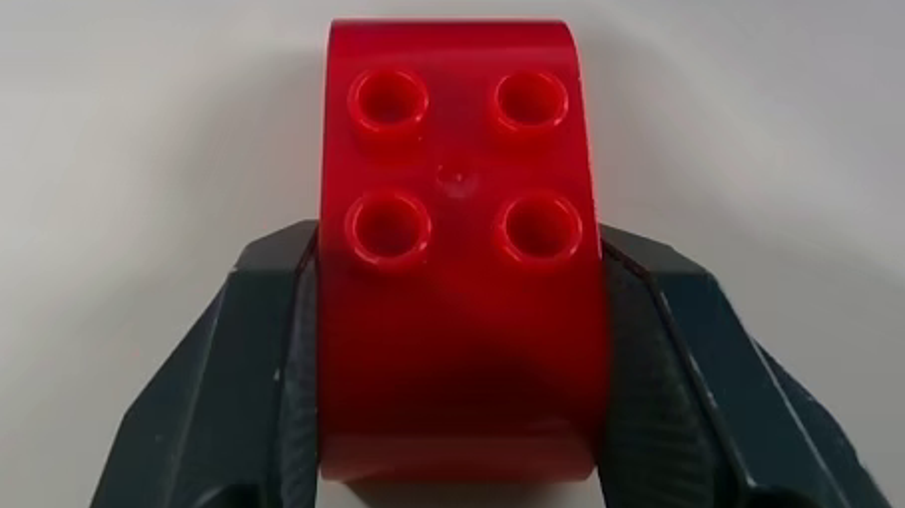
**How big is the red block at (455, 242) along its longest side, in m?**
0.055 meters

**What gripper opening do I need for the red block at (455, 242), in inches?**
1.2 inches

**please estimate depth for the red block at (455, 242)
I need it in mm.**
85 millimeters

